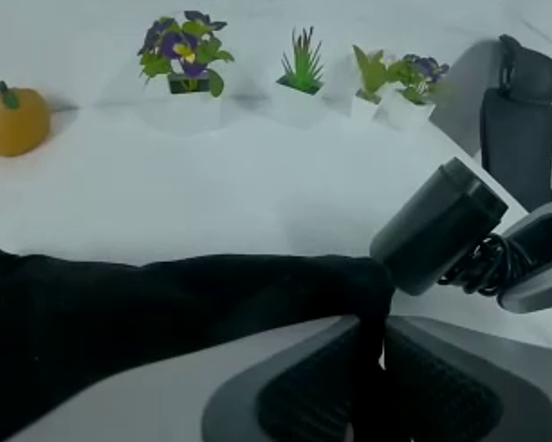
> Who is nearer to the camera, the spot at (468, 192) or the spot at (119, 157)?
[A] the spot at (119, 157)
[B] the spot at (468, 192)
B
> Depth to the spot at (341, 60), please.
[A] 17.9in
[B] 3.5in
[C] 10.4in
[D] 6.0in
A
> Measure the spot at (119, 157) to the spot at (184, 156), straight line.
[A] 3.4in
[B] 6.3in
A
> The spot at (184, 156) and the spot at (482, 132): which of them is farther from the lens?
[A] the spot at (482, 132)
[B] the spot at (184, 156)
A
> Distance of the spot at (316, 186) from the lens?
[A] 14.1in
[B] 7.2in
A
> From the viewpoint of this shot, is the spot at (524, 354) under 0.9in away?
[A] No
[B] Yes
A
